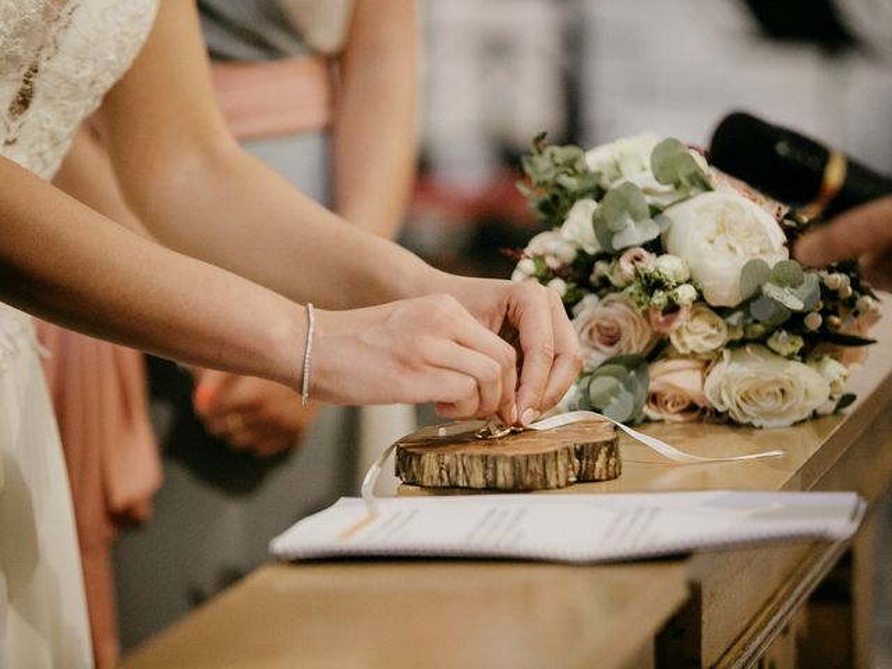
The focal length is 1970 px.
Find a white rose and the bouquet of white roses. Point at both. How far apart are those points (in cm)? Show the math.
White rose: pixel (764, 388), depth: about 132.3 cm
Bouquet of white roses: pixel (689, 287), depth: about 130.9 cm
Offset across the image: about 8.5 cm
Depth offset = 132.3 - 130.9 = 1.4 cm
Total distance = sqrt(offset across the image^2 + depth offset^2) = sqrt(8.5^2 + 1.4^2) = 8.6 cm
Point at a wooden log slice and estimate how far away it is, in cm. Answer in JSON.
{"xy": [509, 457], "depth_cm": 111.3}
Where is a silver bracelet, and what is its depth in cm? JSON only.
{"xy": [307, 354], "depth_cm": 111.3}
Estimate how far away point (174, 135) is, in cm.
140.4
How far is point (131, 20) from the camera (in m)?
1.327
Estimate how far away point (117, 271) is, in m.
1.091
